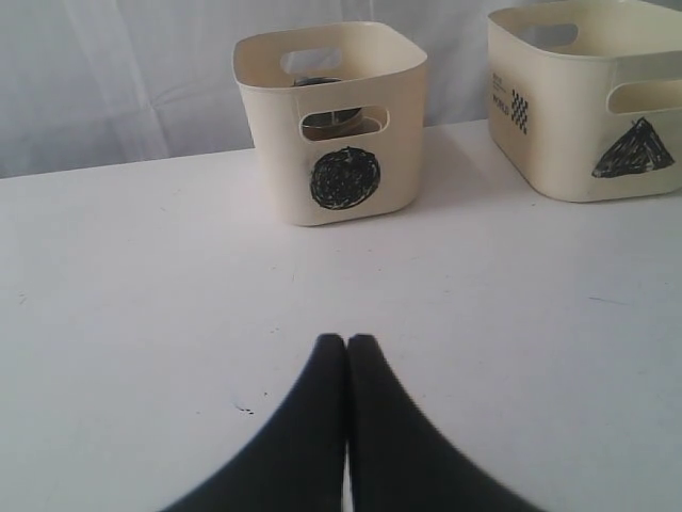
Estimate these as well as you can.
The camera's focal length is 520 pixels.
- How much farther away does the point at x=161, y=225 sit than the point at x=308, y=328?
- 6.3 inches
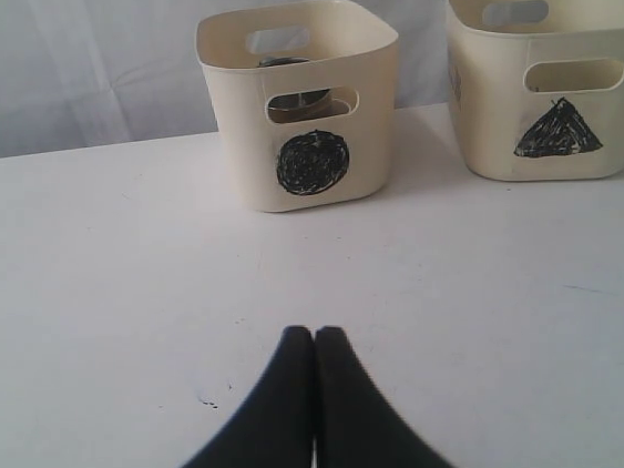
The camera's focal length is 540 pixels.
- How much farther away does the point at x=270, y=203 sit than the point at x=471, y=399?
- 7.5 inches
